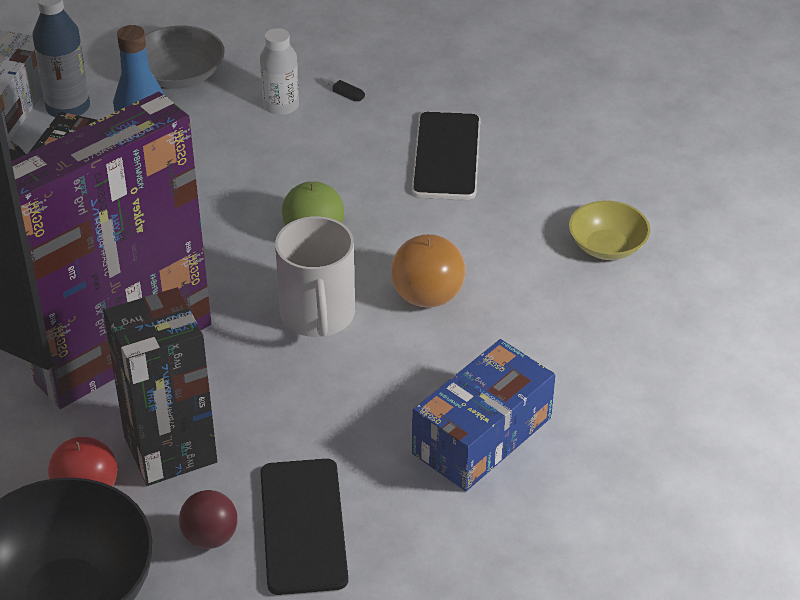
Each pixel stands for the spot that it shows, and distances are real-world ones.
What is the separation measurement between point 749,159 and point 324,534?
2.537ft

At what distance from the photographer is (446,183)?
2.022 meters

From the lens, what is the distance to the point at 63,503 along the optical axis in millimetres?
1634

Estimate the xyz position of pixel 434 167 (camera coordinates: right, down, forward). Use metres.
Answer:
(0.042, -0.161, 2.044)

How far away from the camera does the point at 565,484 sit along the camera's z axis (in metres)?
1.698

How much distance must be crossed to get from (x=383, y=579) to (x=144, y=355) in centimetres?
31.3

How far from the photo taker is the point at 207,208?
200.1cm

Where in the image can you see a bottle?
(60,60)

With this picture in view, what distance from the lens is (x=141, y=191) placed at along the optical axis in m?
1.671

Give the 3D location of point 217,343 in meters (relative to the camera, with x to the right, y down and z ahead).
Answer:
(-0.200, 0.048, 1.840)

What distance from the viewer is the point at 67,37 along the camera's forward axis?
204.9cm

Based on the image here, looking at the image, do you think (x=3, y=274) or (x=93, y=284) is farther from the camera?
(x=93, y=284)

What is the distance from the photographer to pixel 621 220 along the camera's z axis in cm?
196.8

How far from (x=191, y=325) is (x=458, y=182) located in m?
0.531

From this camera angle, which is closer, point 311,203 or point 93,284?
point 93,284

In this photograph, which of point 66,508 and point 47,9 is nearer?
point 66,508

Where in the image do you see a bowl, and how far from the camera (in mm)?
[183, 55], 2213 mm

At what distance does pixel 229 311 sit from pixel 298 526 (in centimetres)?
32.2

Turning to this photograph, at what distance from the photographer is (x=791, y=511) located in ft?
5.493
